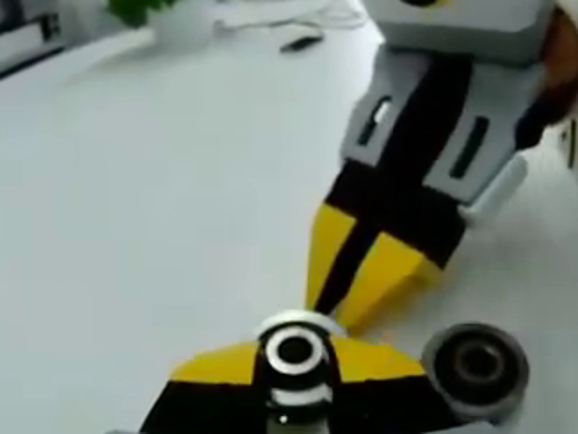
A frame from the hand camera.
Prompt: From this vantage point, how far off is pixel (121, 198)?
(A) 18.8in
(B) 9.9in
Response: B

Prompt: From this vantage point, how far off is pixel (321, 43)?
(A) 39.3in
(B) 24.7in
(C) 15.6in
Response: B

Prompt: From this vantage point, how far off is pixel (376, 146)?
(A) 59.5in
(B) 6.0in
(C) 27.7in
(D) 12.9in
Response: B

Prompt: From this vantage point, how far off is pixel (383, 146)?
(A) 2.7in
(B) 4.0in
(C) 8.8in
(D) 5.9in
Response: D

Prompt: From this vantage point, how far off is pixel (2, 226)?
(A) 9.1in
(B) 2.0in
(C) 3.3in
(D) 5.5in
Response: A

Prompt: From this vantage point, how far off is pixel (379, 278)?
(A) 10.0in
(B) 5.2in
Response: B

